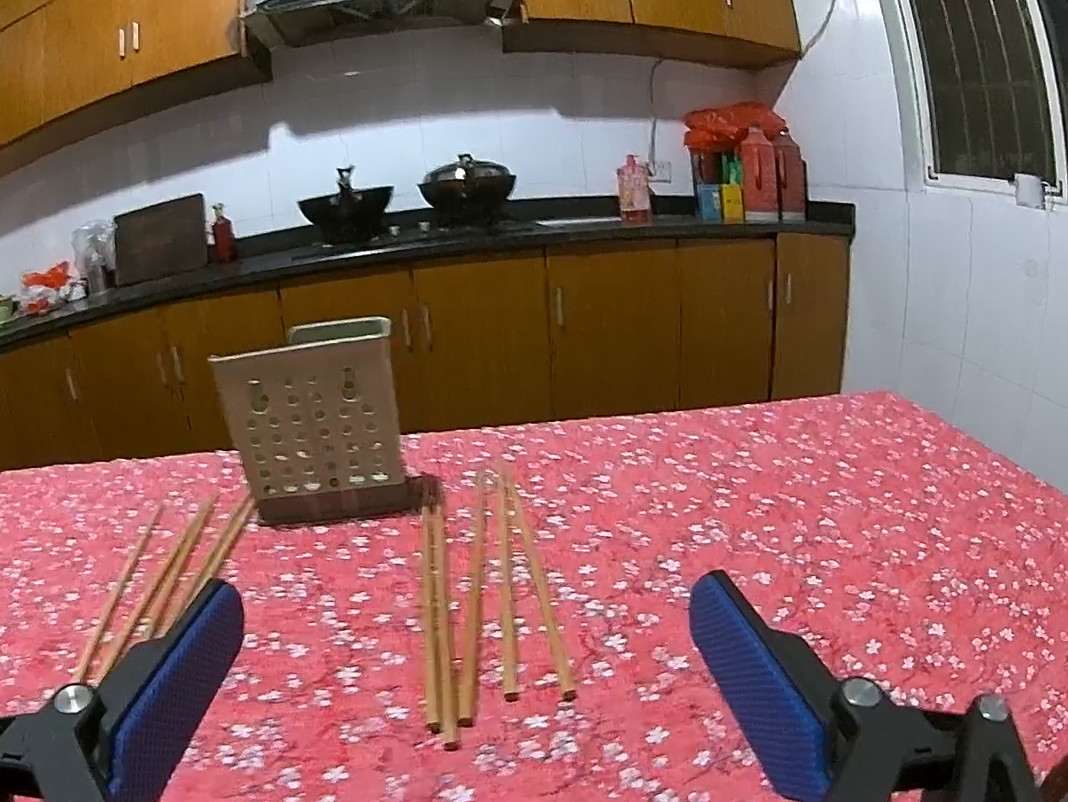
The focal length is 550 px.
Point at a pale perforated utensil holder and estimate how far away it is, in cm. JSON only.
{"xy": [309, 410], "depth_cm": 39.1}
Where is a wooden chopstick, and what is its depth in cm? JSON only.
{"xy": [112, 602], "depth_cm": 32.1}
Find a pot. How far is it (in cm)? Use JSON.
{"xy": [467, 190], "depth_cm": 159.8}
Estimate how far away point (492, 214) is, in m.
1.690
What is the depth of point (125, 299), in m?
1.407
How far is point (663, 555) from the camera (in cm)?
34.4
